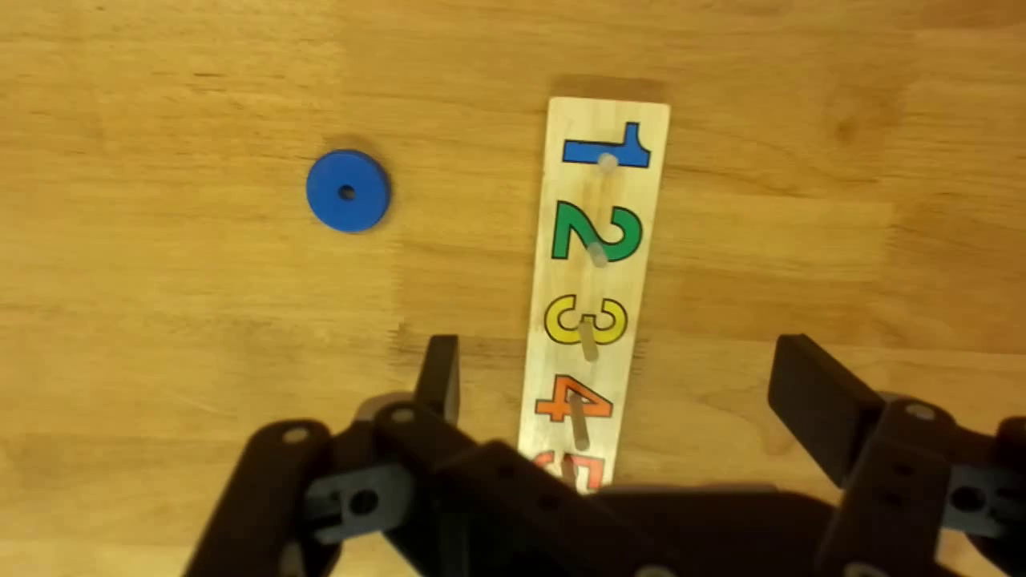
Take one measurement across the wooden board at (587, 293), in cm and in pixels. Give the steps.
Actual size ≈ 5.5 cm
Edges: (533, 288), (641, 299)
Size in pixels = √((641 − 533)² + (299 − 288)²) = 109 px
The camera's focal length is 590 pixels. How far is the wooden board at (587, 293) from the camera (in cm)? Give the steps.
Depth = focal length × actual size ÷ size in pixels = 590 × 5.5 ÷ 109 = 29.8 cm
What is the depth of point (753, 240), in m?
0.29
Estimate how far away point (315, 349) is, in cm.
30.9
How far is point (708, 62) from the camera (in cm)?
26.0
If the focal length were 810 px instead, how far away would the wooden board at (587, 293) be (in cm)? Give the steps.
Depth = focal length × actual size ÷ size in pixels = 810 × 5.5 ÷ 109 = 40.9 cm
